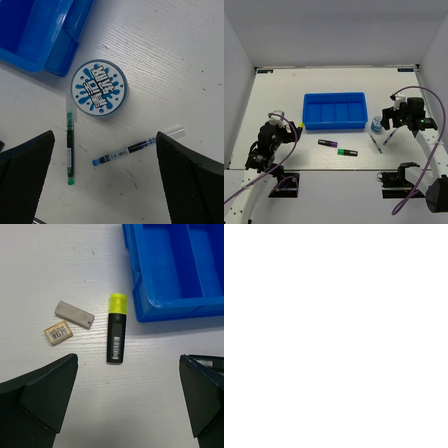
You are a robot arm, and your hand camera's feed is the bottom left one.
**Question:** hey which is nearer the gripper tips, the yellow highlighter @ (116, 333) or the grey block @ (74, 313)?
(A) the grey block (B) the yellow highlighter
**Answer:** (B)

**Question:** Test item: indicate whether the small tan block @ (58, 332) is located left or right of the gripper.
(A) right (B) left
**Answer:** (B)

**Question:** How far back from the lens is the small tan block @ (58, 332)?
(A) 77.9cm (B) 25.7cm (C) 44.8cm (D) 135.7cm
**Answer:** (B)

